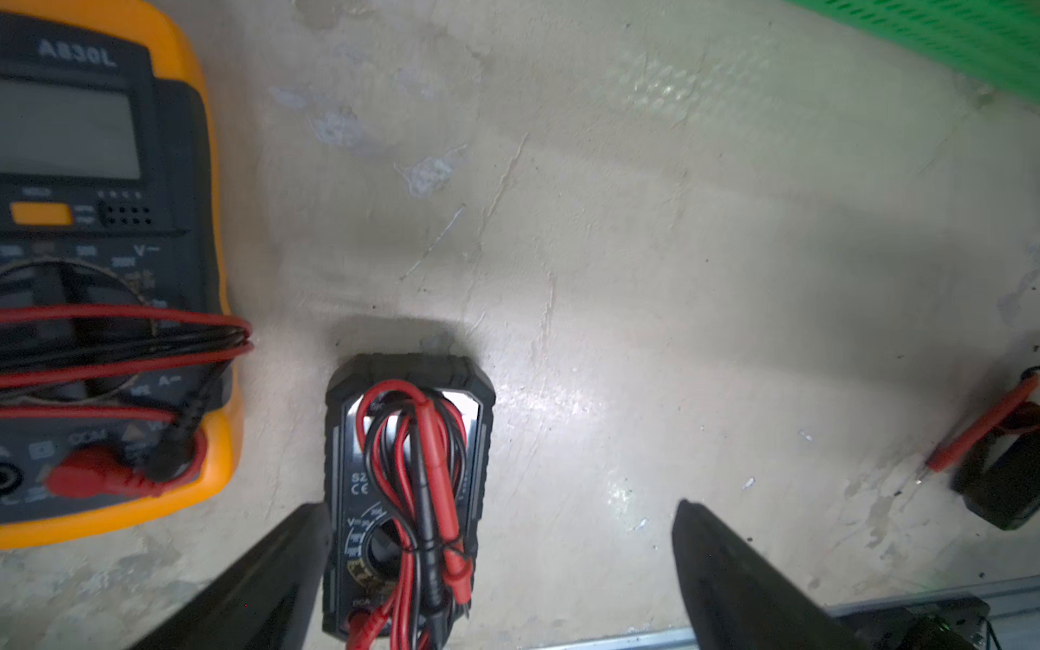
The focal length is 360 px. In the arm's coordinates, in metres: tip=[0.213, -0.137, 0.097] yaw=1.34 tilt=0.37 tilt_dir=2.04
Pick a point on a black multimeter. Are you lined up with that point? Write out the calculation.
Black multimeter: at (343, 479)
Where the gripper would land: (465, 420)
Offset right in the image ~ -0.047 m
Offset up in the image ~ -0.018 m
Image right, in the arm's axes = (cos(yaw), sin(yaw)) = (cos(1.34), sin(1.34)) = (0.229, 0.973)
Image up, in the arm's axes = (-sin(yaw), cos(yaw)) = (-0.973, 0.229)
Move = offset right * image right + offset up * image up = -0.047 * (0.229, 0.973) + (-0.018) * (-0.973, 0.229) = (0.007, -0.050) m
New position = tip + move = (0.213, -0.137) + (0.007, -0.050) = (0.220, -0.187) m
Distance to move = sqrt(0.007**2 + (-0.050)**2) = 0.050 m
Lined up (within 0.02 m)? 0.050 >= 0.02, so no
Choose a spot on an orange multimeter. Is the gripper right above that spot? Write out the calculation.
Orange multimeter: at (101, 282)
Where the gripper would land: (465, 420)
Offset right in the image ~ -0.102 m
Offset up in the image ~ 0.057 m
Image right, in the arm's axes = (cos(yaw), sin(yaw)) = (cos(1.34), sin(1.34)) = (0.229, 0.973)
Image up, in the arm's axes = (-sin(yaw), cos(yaw)) = (-0.973, 0.229)
Move = offset right * image right + offset up * image up = -0.102 * (0.229, 0.973) + 0.057 * (-0.973, 0.229) = (-0.079, -0.086) m
New position = tip + move = (0.213, -0.137) + (-0.079, -0.086) = (0.134, -0.223) m
Distance to move = sqrt((-0.079)**2 + (-0.086)**2) = 0.117 m
Lined up (within 0.02 m)? 0.117 >= 0.02, so no
